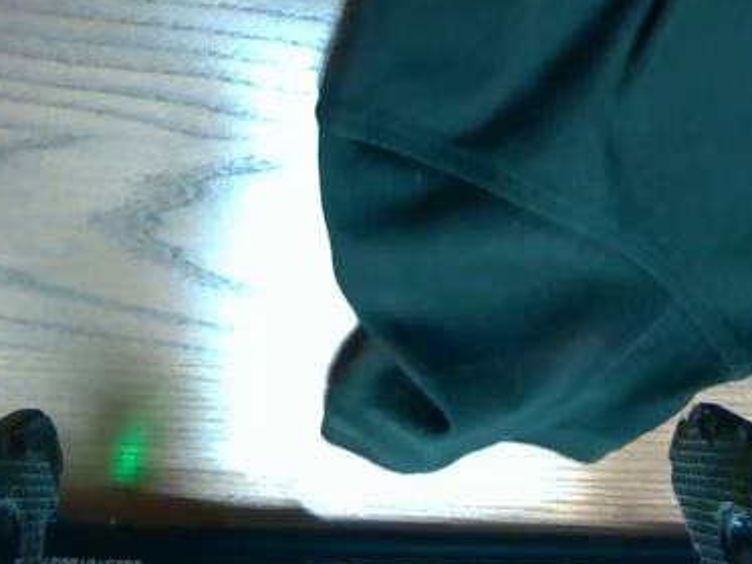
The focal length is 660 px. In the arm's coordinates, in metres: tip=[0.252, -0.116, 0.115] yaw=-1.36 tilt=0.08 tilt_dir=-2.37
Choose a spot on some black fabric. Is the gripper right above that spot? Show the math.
Black fabric: at (666, 99)
Going straight down, the gripper lands at: (349, 120)
Error right in the picture ≈ 0.097 m
Error up in the picture ≈ 0.006 m
Picture right, in the arm's axes = (cos(yaw), sin(yaw)) = (cos(-1.36), sin(-1.36)) = (0.209, -0.978)
Picture up, in the arm's axes = (-sin(yaw), cos(yaw)) = (0.978, 0.209)
Move = error right * picture right + error up * picture up = 0.097 * (0.209, -0.978) + 0.006 * (0.978, 0.209) = (0.026, -0.094) m
Target = tip + move = (0.252, -0.116) + (0.026, -0.094) = (0.278, -0.210) m
Length of the move = sqrt(0.026^2 + (-0.094)^2) = 0.098 m
Lined up (within 0.02 m)? 0.098 >= 0.02, so no
